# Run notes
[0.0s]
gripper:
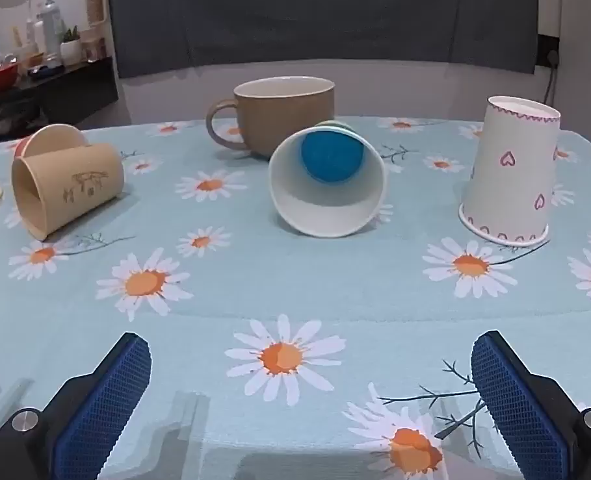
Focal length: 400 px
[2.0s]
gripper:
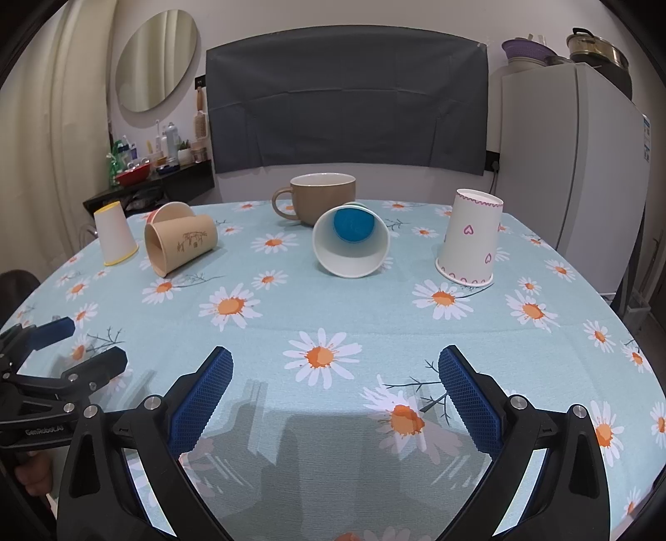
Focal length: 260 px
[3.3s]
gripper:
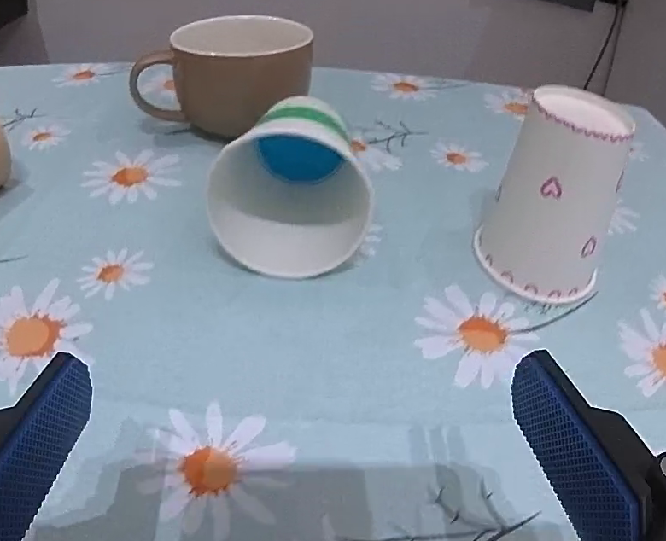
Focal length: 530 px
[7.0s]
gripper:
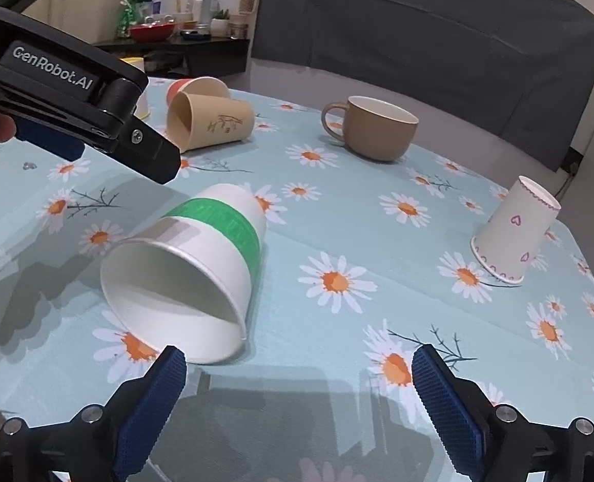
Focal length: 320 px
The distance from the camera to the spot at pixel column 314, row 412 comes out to 14.4 cm.
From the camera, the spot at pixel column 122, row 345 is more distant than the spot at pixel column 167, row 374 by 5.7 cm.
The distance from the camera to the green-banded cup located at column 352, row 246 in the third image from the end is 29.5 cm.
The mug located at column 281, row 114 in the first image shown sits 34.1 cm from the camera.
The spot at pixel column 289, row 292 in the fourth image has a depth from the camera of 20.4 cm.
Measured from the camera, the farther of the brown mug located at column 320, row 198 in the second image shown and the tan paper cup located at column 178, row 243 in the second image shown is the brown mug.
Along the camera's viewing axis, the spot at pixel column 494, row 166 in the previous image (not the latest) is 35.1 cm out.
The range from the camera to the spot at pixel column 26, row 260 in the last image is 17.3 cm.
